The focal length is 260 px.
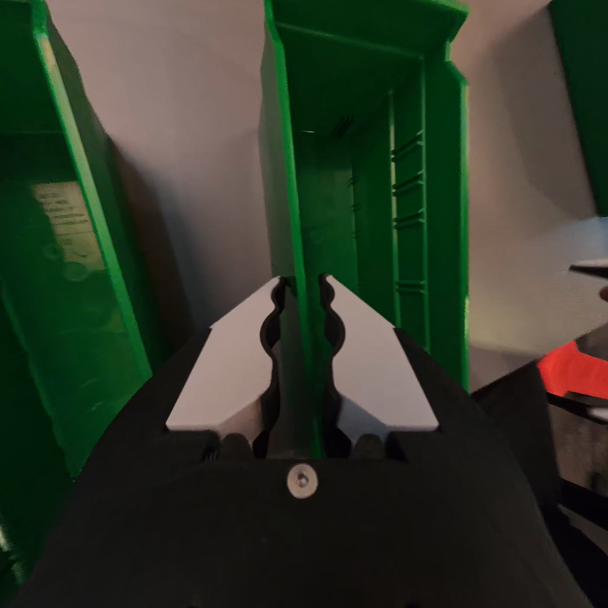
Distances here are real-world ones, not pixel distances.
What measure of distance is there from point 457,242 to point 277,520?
0.16m

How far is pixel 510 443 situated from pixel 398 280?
341 mm

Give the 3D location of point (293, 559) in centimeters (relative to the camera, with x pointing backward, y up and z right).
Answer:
(-4.0, -4.0, -0.2)

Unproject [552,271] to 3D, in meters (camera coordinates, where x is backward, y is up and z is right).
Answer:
(-0.333, 0.042, 0.324)

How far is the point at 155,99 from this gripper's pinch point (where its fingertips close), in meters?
0.16

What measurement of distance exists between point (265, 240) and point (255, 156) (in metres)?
0.06

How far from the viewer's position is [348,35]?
133 millimetres

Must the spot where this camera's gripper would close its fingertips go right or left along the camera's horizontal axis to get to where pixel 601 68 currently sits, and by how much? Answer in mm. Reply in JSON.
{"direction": "right", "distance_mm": 324}

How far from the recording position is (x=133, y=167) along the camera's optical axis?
0.17m

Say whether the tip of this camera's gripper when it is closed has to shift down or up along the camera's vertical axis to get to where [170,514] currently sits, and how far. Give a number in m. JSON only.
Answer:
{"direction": "down", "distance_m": 0.052}

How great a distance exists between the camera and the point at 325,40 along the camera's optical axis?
0.13m

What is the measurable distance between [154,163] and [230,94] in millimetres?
77

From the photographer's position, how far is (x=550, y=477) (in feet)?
1.23

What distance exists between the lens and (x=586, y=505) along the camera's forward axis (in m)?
0.42

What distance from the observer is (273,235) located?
6.92 inches

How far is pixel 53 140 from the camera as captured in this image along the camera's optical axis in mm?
156

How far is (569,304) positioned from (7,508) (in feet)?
1.88

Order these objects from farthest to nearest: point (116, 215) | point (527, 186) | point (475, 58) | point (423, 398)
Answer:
1. point (527, 186)
2. point (475, 58)
3. point (116, 215)
4. point (423, 398)

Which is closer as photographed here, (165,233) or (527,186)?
(165,233)

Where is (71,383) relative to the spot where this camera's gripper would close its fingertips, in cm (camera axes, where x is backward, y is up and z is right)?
(-1.7, -6.8, -15.4)

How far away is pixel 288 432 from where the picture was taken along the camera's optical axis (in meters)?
0.23

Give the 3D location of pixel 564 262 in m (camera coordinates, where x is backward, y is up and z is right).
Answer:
(-0.340, 0.055, 0.347)

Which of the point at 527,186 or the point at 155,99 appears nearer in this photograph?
the point at 155,99

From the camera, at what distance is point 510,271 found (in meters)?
0.31

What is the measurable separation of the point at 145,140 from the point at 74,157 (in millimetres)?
117

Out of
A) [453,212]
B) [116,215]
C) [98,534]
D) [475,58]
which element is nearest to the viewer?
[98,534]
